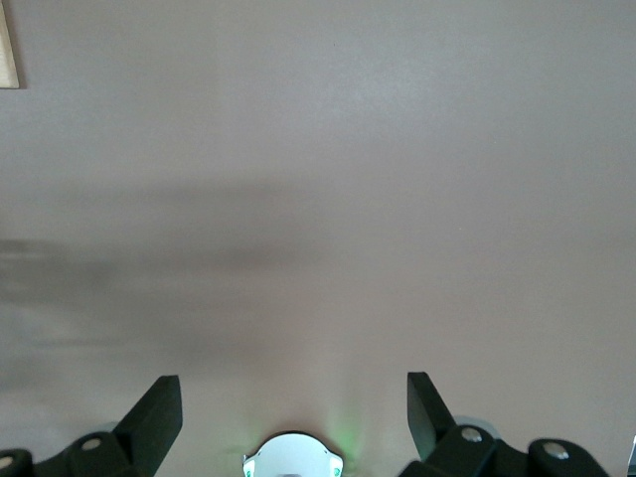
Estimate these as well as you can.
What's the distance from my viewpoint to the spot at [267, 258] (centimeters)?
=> Somewhere near 62.0 centimeters.
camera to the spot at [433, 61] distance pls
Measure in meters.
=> 0.542 meters.
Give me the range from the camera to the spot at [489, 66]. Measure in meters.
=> 0.546 meters from the camera.
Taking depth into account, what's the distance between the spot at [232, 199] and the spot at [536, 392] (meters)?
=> 0.645 meters
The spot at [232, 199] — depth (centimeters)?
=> About 59.1 centimeters.
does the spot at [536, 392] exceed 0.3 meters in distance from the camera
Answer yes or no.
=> Yes
